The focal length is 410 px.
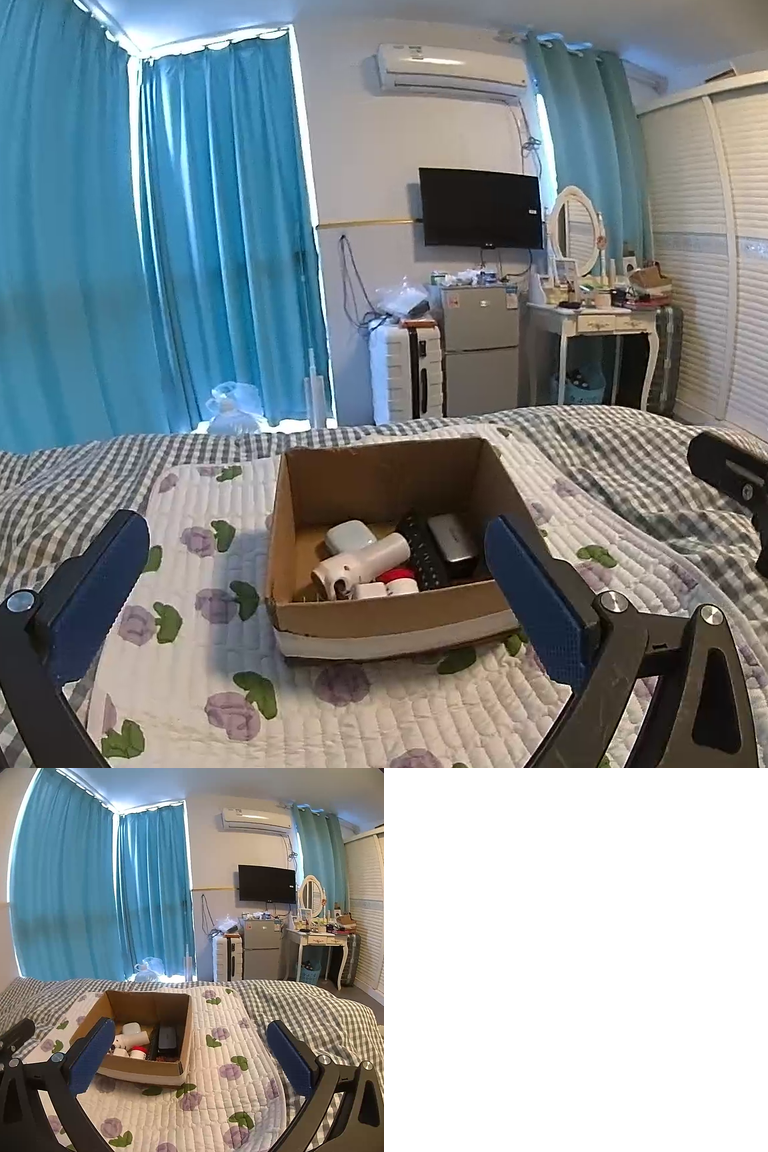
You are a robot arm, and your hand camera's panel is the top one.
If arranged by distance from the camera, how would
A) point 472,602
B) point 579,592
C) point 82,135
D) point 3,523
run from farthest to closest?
point 82,135 > point 3,523 > point 472,602 > point 579,592

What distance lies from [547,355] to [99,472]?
2.247 meters

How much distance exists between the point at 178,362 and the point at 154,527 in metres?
1.946

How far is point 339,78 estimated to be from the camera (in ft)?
5.999

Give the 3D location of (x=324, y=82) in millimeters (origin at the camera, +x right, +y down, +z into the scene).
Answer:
(-251, -1690, 1828)

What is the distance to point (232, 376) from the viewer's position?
2.234 m

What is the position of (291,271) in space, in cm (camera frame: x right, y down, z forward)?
(-49.6, -62.0, 215.5)

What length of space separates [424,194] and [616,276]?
1.310 meters

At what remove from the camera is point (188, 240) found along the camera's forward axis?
6.471ft

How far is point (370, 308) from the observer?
2.200 meters

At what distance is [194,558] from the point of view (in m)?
0.368

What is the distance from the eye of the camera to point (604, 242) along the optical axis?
2170mm

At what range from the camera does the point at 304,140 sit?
1.927m

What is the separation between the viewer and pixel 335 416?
2.348m

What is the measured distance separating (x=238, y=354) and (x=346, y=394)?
65.7 centimetres

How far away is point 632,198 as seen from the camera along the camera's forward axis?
2150 millimetres

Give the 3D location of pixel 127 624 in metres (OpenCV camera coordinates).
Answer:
(-0.204, 0.202, 0.247)

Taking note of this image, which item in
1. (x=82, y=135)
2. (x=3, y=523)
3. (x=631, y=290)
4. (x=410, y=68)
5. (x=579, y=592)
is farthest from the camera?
(x=631, y=290)

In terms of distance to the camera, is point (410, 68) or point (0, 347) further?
point (410, 68)

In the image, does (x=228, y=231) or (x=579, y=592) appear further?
(x=228, y=231)

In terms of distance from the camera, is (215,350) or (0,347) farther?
(215,350)

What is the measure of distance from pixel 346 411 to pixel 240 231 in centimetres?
117.1

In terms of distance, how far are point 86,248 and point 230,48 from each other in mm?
1560
